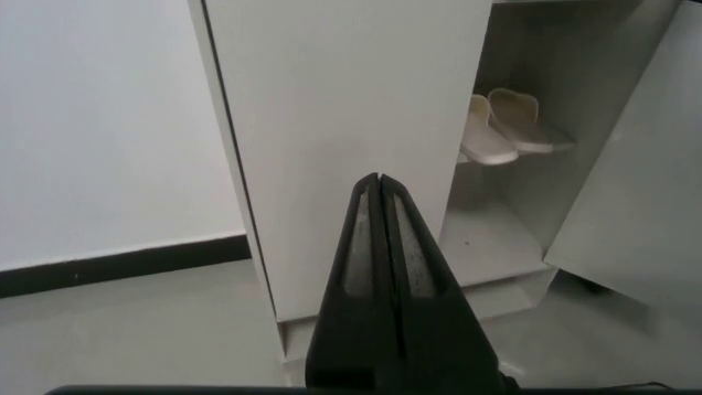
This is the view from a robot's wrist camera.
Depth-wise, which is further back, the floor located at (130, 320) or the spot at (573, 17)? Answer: I'd go with the floor located at (130, 320).
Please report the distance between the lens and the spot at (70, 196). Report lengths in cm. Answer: About 71.9 centimeters from the camera.
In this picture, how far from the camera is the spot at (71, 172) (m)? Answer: I'd estimate 0.690 meters.
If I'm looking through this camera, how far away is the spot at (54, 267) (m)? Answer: Looks like 0.803 meters.
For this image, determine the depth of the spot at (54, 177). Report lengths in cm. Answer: The camera is 68.9 centimeters from the spot at (54, 177).
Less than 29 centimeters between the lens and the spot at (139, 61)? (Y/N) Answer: N
